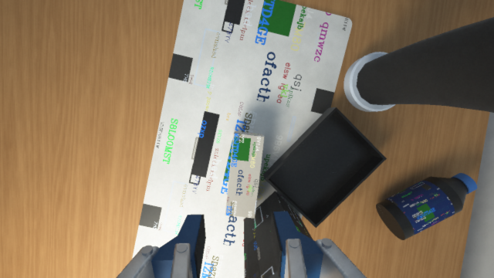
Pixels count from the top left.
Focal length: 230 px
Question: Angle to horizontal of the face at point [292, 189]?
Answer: 0 degrees

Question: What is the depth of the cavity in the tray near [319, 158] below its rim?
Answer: 0.027m

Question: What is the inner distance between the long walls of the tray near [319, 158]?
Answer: 0.105m

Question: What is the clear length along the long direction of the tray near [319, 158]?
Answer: 0.145m

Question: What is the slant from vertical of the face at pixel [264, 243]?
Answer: 0 degrees

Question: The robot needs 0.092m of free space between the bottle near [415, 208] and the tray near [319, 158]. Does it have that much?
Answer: Nope

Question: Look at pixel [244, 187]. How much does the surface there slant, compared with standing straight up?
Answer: 90 degrees

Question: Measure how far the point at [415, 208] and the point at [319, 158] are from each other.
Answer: 0.150m

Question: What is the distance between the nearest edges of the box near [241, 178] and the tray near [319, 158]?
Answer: 0.010m

